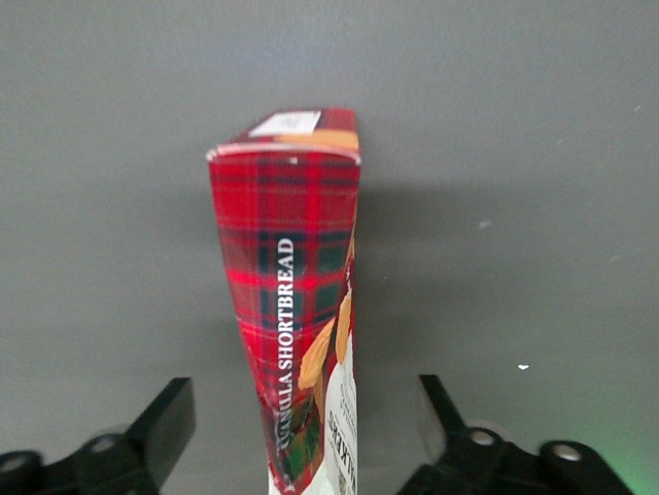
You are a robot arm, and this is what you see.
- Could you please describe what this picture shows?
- A red tartan-patterned shortbread box stands on a plain grey surface, with two black gripper fingers visible at the bottom edges of the picture.
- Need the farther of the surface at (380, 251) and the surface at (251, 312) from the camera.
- The surface at (380, 251) is further away.
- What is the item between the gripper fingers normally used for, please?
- Holding shortbread for eating
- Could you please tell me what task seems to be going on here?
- Apparently picking up a package
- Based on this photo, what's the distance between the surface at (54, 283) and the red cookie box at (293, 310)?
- Straight line: 0.191 m.
